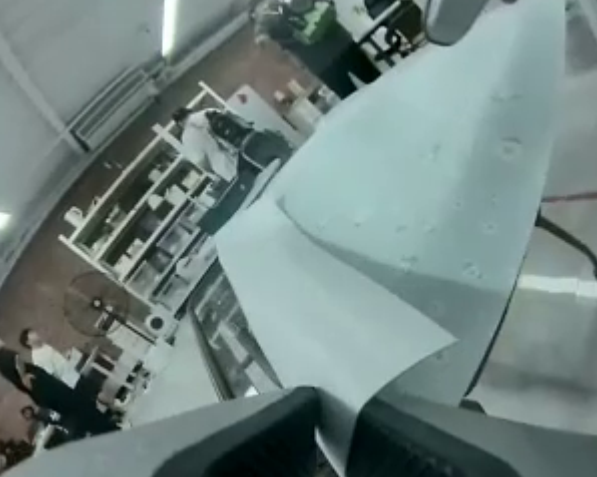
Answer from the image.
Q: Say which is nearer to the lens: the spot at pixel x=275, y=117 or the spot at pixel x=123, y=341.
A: The spot at pixel x=123, y=341.
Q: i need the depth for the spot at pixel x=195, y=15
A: 3.99 m.
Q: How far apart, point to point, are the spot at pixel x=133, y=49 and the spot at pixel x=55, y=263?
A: 3.26 m.
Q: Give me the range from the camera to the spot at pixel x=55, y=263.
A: 3.93 m.
